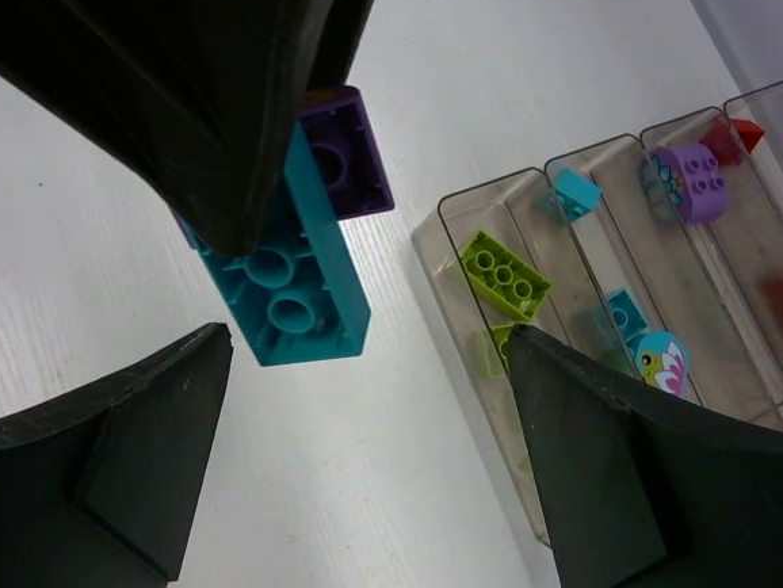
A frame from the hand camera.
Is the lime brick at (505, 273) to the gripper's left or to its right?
right
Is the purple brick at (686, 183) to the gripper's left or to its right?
right
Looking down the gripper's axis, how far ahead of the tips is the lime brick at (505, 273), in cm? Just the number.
14.7
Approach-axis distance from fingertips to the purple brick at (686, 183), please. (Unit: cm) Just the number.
21.1
